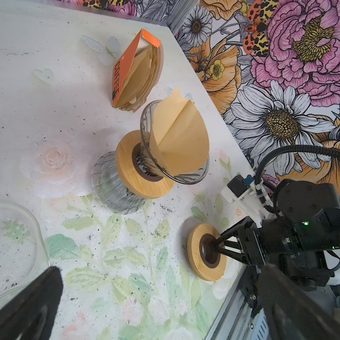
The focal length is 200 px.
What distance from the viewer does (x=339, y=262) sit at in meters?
0.391

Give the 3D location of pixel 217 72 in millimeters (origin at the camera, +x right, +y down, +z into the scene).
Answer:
(176, -342, 755)

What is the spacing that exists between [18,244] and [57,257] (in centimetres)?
5.0

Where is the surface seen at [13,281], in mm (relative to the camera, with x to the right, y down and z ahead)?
(-191, 127, 245)

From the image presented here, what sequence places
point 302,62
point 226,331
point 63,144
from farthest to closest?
point 302,62 → point 226,331 → point 63,144

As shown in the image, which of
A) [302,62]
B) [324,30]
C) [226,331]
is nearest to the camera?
[226,331]

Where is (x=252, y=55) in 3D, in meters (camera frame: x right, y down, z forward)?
(0.271, -0.354, 0.668)

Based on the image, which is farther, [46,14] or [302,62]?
[302,62]

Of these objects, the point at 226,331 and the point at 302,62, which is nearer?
the point at 226,331

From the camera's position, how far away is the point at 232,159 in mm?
662

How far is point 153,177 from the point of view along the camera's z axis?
0.964 feet

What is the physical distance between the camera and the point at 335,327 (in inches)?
2.53

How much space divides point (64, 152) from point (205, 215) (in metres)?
0.328

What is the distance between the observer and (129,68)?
395 mm

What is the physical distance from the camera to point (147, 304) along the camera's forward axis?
33.6 cm

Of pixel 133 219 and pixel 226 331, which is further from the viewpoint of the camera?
pixel 226 331

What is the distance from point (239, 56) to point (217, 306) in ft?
2.263

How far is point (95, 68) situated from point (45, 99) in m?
0.147

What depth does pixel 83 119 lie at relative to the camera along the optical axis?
0.383 m

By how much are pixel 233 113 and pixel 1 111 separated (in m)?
0.696

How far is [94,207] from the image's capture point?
0.337 m

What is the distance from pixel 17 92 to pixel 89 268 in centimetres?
29.0

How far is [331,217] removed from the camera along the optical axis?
0.904ft
